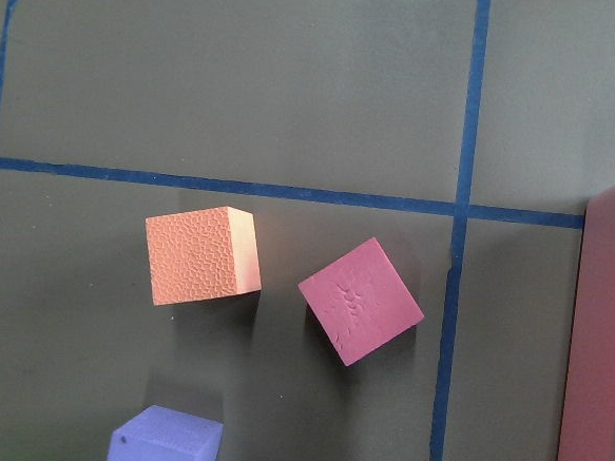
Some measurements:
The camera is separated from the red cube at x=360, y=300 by 0.31 m.
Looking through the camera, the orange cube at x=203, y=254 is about 0.33 m away.
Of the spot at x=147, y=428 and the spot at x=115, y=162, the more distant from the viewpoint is the spot at x=115, y=162.
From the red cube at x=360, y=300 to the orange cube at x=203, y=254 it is 0.11 m.
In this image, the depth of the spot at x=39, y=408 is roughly 0.41 m.
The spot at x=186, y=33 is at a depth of 0.40 m.
